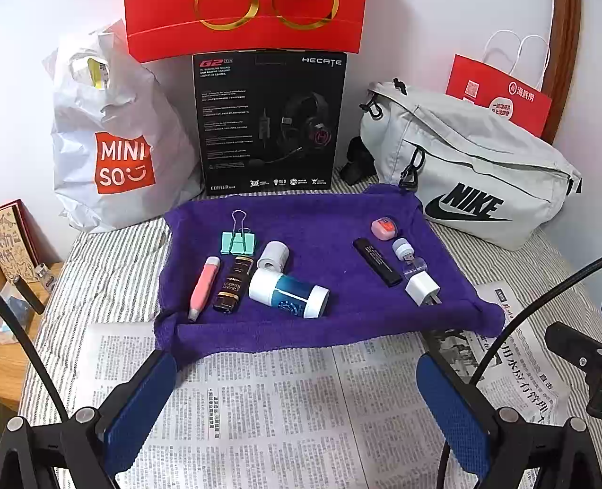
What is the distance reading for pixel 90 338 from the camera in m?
0.248

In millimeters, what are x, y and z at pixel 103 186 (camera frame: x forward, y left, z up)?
(321, 265, 84)

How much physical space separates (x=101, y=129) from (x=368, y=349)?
40.8 cm

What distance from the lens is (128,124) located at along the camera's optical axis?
267mm

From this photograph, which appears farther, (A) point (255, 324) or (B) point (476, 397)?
(A) point (255, 324)

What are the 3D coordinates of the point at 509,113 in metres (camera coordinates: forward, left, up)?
(0.413, -0.400, 0.264)

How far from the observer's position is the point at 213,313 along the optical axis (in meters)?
0.290

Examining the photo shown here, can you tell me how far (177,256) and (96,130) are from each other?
0.204 m

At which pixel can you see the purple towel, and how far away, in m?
(330, 226), 0.408 m

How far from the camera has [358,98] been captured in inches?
18.78

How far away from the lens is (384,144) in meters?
0.413

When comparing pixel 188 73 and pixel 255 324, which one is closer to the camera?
pixel 255 324

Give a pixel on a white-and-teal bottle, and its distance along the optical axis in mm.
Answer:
(288, 294), 275 mm

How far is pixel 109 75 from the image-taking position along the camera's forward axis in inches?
8.15

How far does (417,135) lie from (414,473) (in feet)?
1.340

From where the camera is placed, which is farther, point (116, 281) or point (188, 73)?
point (188, 73)

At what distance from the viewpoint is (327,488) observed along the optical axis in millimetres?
167

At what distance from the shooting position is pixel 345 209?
0.415 m

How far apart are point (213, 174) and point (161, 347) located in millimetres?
297
